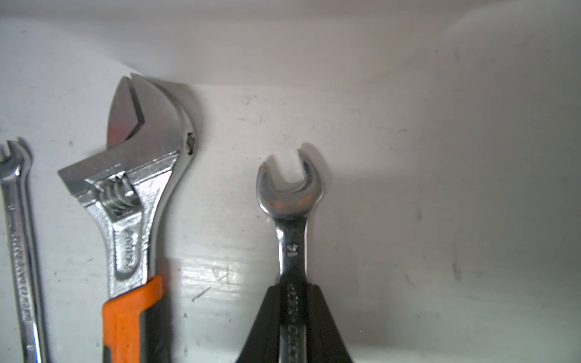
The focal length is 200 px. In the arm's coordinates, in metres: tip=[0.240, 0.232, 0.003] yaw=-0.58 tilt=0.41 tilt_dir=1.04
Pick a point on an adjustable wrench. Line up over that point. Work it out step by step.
Adjustable wrench: at (141, 175)
Where the gripper would land: (291, 296)
Offset right in the picture ≈ -0.061 m
Offset up in the picture ≈ 0.053 m
Picture right, in the arm's axes = (cos(yaw), sin(yaw)) = (cos(-0.58), sin(-0.58)) = (0.836, -0.548)
Picture up, in the arm's axes = (-sin(yaw), cos(yaw)) = (0.548, 0.836)
Move = offset right · picture right + offset up · picture up = -0.061 · (0.836, -0.548) + 0.053 · (0.548, 0.836) = (-0.022, 0.078) m
New position = tip + move = (0.240, 0.232) + (-0.022, 0.078) = (0.218, 0.310) m
Length of the move = √((-0.022)² + 0.078²) = 0.081 m
Lined up to begin with (within 0.02 m)? 0.081 ≥ 0.02, so no
